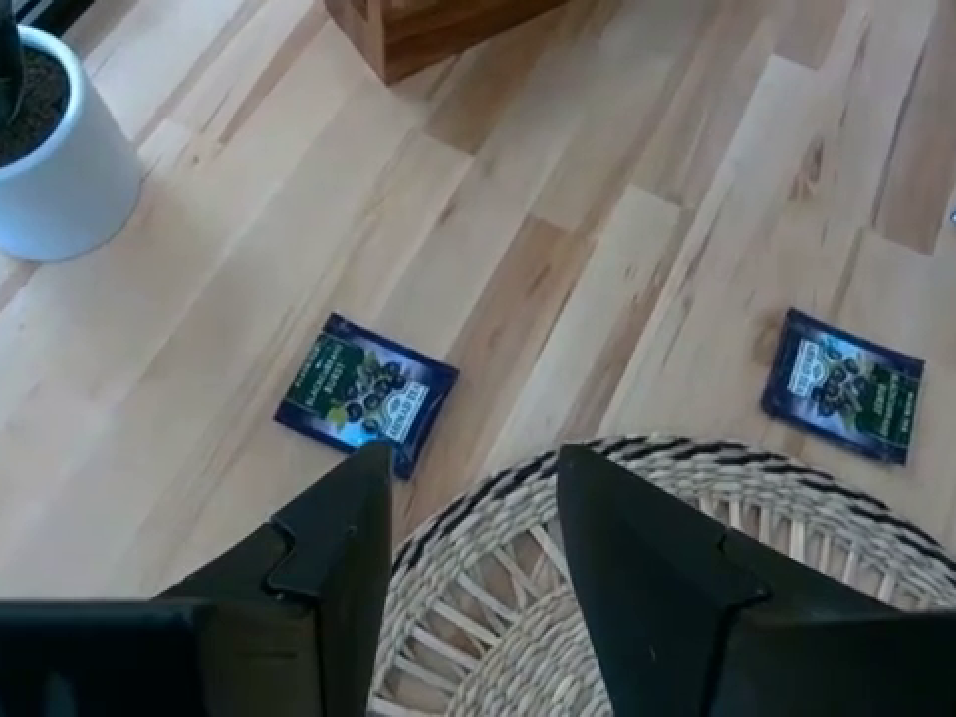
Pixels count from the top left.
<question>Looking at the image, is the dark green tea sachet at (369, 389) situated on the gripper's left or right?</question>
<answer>left</answer>
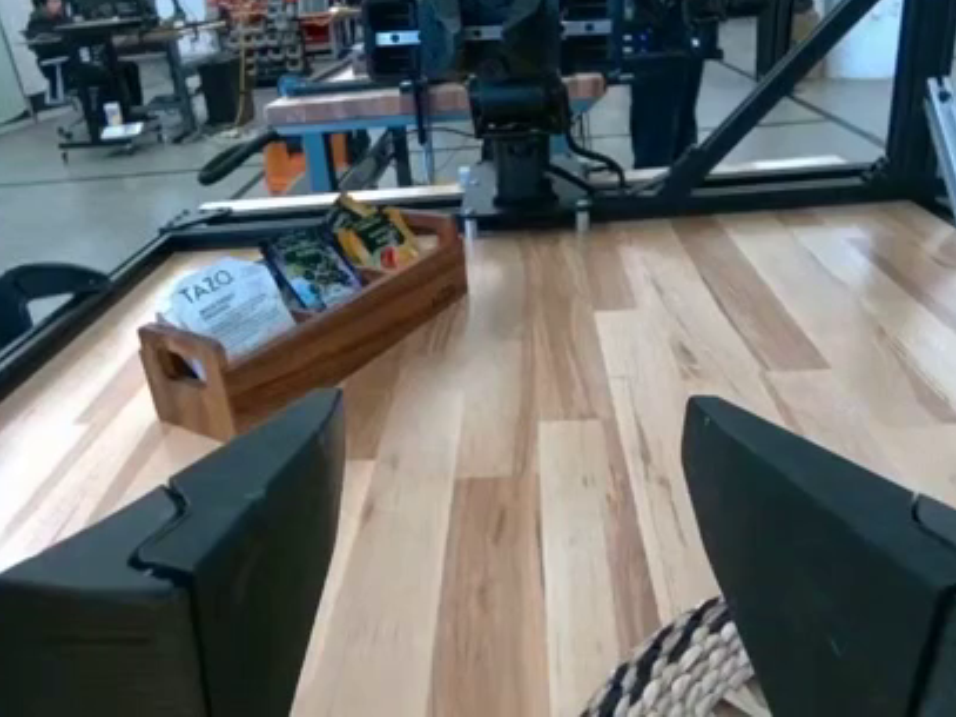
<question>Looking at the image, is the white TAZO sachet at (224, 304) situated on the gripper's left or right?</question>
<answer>left</answer>
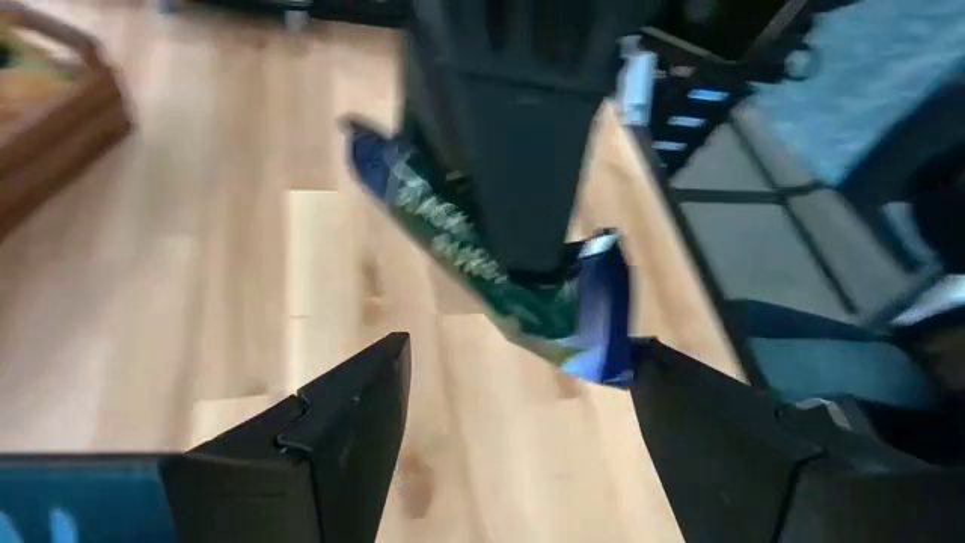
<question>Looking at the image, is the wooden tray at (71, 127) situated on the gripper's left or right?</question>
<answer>left</answer>
